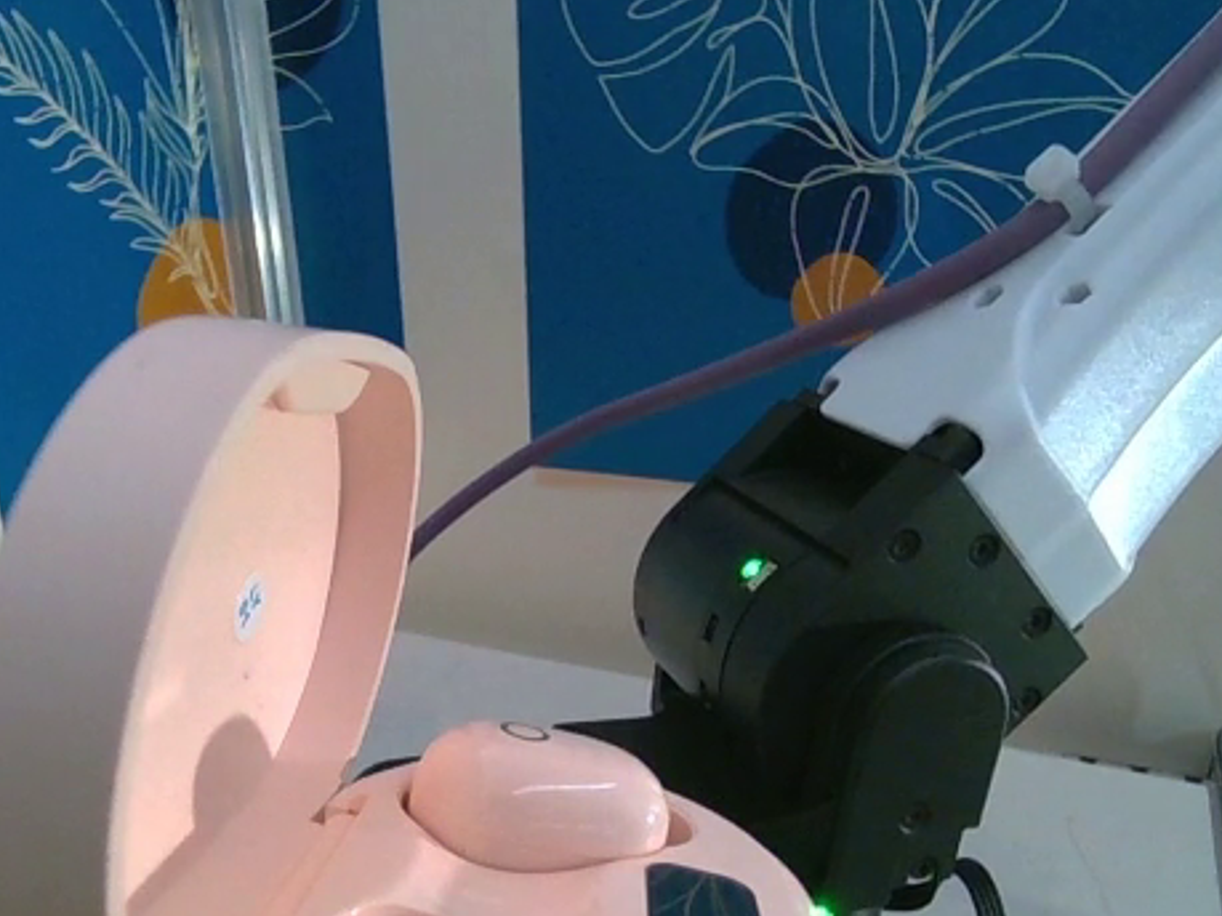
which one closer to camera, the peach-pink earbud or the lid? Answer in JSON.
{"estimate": "lid"}
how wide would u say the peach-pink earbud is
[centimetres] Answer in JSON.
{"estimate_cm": 1.2}
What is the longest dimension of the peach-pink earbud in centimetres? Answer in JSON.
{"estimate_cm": 2.2}
